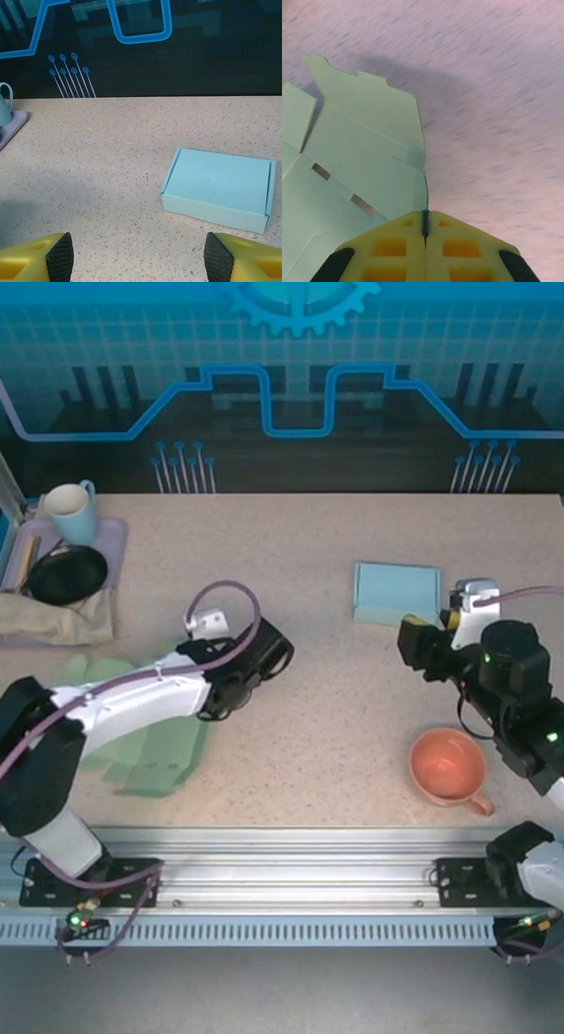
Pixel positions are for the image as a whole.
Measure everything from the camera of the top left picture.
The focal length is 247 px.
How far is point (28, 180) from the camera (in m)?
0.527
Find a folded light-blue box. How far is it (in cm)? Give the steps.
Pixel: (219, 189)
Edge pixels: (166, 177), (272, 198)
Size in pixels = √((272 − 166)² + (198 − 177)²) = 108 px
Physical size ≈ 15.3 cm
Depth = focal length × physical size ÷ size in pixels = 247 × 15.3 ÷ 108 = 35.0 cm
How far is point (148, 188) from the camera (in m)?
0.442
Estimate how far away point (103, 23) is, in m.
0.549
